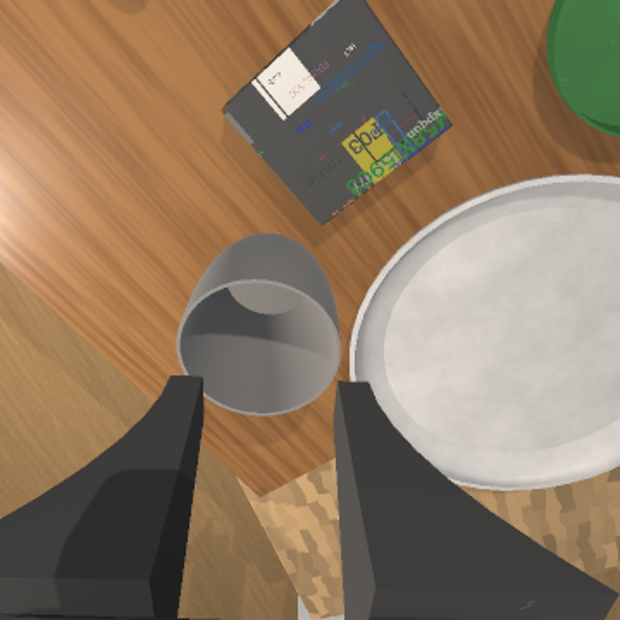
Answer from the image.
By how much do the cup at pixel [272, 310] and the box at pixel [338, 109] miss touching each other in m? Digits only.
0.015
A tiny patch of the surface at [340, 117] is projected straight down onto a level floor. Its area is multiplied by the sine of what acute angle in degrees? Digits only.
90
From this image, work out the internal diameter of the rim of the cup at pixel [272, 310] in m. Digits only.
0.076
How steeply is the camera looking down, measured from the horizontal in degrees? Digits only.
60
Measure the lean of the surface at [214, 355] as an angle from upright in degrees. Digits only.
4
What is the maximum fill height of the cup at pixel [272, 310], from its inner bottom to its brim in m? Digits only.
0.080
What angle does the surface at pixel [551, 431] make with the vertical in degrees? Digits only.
90
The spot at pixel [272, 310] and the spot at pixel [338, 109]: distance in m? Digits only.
0.131
